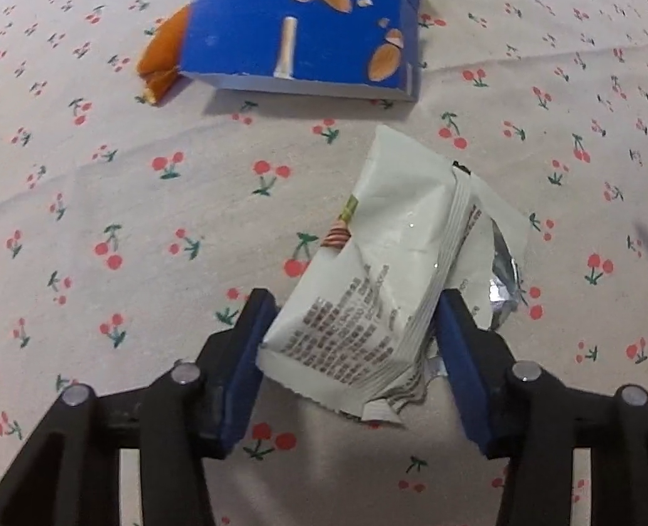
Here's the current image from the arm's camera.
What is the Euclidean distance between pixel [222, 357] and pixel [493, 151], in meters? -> 0.141
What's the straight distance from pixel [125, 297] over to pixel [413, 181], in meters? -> 0.112
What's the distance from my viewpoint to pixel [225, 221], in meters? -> 0.142
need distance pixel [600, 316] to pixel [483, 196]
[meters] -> 0.079
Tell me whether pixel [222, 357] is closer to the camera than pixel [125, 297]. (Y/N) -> Y
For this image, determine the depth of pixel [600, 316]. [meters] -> 0.137
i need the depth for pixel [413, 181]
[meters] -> 0.121
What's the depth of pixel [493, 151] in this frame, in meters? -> 0.156
